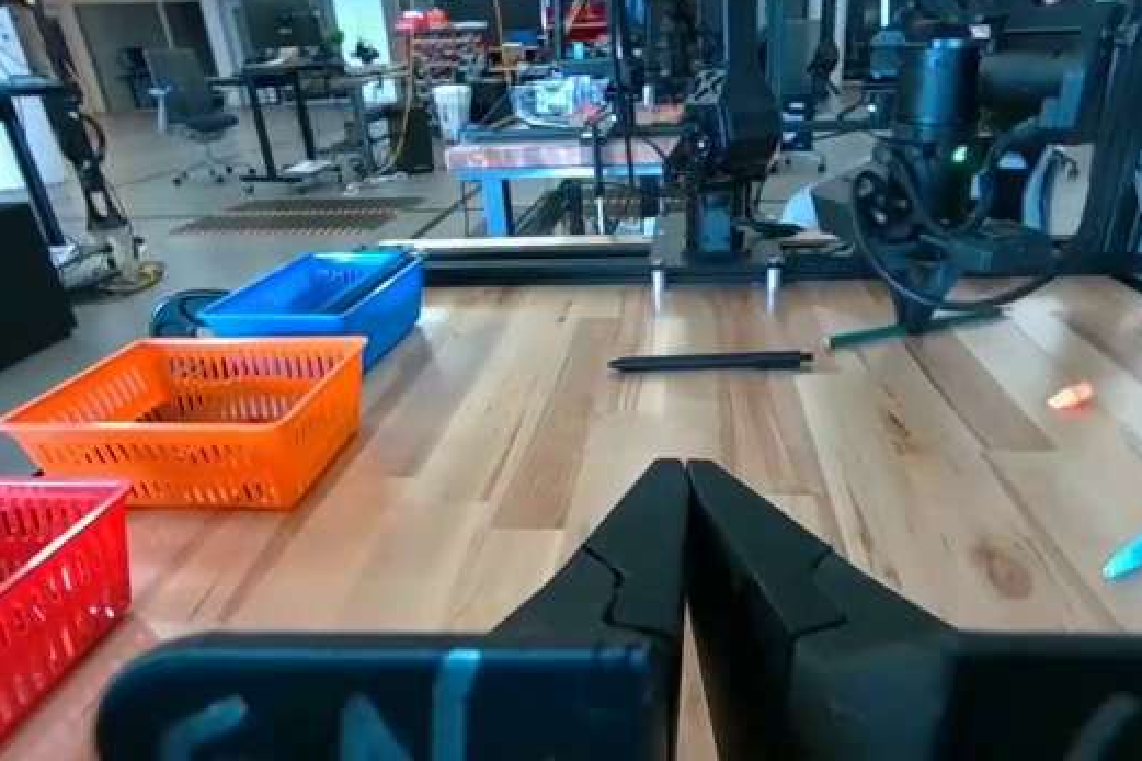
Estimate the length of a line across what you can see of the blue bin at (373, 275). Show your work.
Real size: about 15.7 cm
Opposite edges: (202, 310), (419, 310)
Size in pixels = 419 - 202 = 217 px
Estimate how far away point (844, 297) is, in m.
0.62
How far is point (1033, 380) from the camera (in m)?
0.46
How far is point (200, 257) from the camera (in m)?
3.60
